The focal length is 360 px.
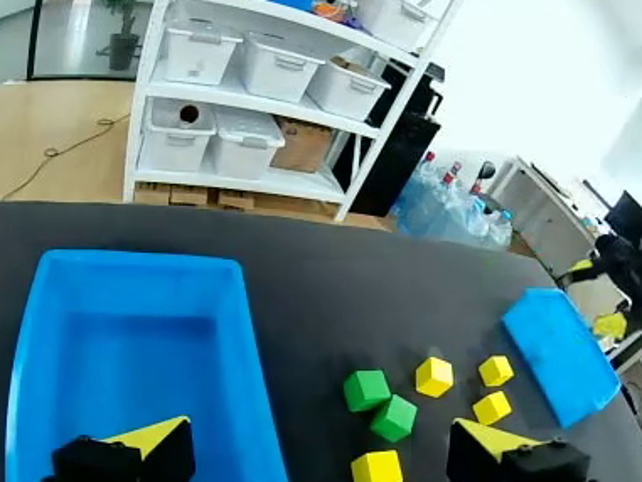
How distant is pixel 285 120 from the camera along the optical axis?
1.616 meters

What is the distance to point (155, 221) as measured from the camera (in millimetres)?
385

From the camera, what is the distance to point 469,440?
86mm

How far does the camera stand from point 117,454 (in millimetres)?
61

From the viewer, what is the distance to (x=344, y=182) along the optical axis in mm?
1937

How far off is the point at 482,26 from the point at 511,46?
11.99 inches

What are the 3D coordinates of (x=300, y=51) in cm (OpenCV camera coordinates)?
(-8.2, -80.1, 133.7)

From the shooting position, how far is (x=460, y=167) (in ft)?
8.313

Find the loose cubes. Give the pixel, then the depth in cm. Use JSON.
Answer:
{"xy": [376, 469], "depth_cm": 23.6}

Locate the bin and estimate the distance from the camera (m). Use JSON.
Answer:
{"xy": [128, 371], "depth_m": 0.244}

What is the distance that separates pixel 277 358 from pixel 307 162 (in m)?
1.560

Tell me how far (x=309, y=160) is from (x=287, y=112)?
39.4 cm

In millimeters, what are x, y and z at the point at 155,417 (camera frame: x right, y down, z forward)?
(-128, 131, 226)

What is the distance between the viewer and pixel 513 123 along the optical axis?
7.967 ft

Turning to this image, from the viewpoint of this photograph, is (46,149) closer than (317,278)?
No

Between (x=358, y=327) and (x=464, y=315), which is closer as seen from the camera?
(x=358, y=327)

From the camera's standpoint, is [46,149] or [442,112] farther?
[442,112]

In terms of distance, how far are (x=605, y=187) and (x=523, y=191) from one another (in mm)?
1266

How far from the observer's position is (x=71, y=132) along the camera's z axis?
5.312 ft
